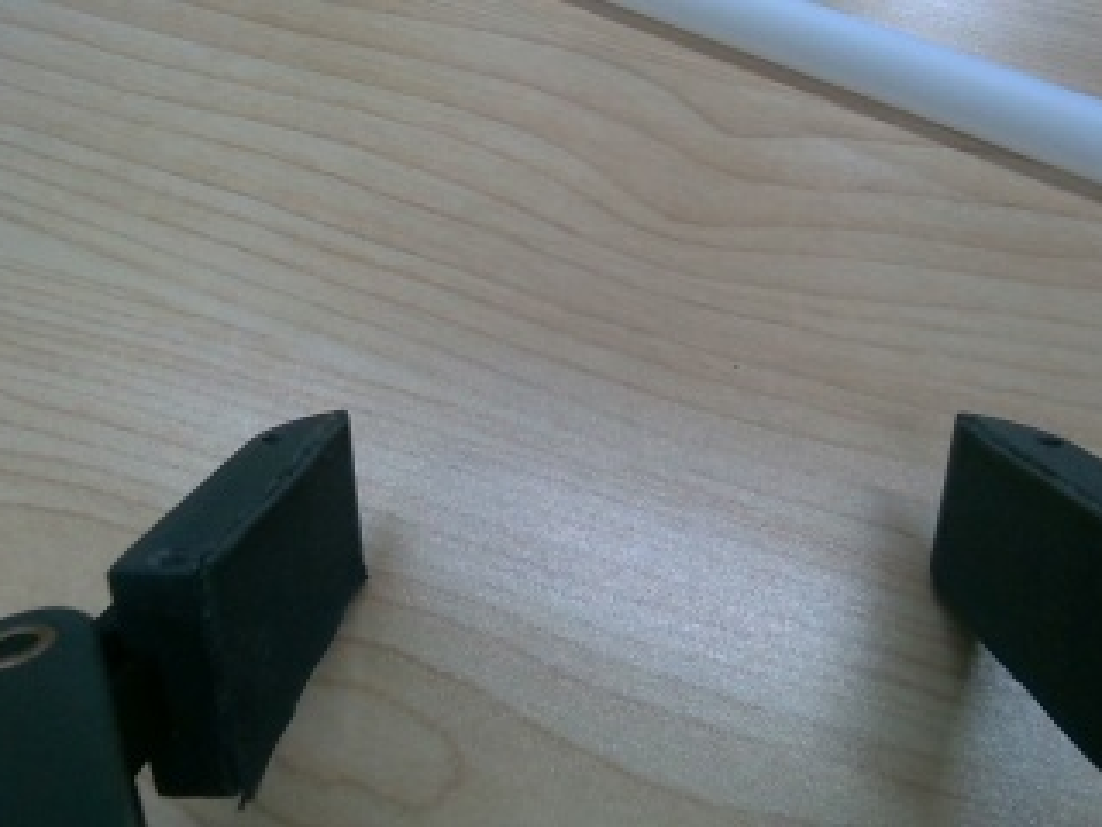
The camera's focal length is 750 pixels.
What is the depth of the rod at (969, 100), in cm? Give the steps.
Real span ≈ 1.4 cm
Endpoints: (960, 129), (983, 61)
Span in the image = √((983 - 960)² + (129 - 61)²) = 72 px
Distance = focal length × real span / span in the image = 750 × 1.4 / 72 = 14.6 cm
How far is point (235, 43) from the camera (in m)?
0.158
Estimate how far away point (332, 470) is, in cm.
8.2
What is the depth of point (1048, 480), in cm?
7.1
